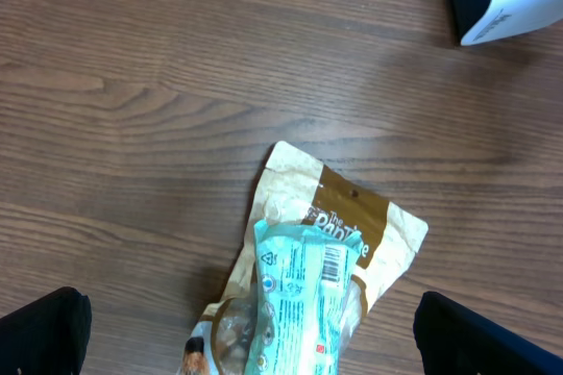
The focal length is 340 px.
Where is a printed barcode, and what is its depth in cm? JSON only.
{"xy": [334, 254], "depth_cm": 24.4}
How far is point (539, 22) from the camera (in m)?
0.268
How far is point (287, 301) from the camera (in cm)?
23.7
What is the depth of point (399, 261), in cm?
28.7
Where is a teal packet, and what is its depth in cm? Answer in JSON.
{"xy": [306, 260], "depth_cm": 24.3}
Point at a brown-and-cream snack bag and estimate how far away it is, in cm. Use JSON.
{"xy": [303, 196], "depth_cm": 26.2}
